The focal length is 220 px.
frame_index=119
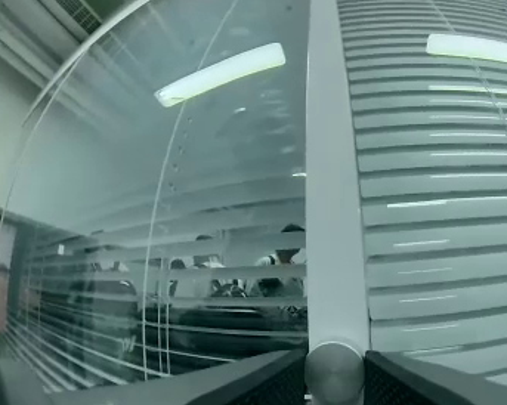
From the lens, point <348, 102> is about 6 inches away.
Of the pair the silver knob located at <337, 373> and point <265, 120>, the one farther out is point <265, 120>.
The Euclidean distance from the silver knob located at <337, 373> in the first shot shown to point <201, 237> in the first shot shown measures 6 inches.
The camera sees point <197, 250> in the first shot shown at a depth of 8 inches.
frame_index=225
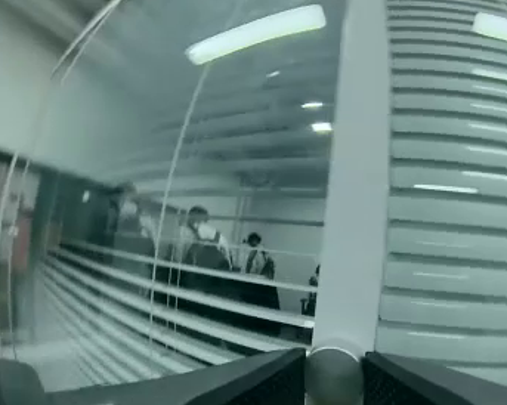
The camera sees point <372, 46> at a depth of 5 inches.
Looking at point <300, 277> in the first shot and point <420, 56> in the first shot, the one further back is point <420, 56> in the first shot.
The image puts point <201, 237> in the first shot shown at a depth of 8 inches.
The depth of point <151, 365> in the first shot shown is 7 inches.
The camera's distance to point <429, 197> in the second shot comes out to 4 inches.
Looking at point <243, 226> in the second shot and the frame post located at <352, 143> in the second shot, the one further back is point <243, 226> in the second shot.
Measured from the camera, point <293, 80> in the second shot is 8 inches away.
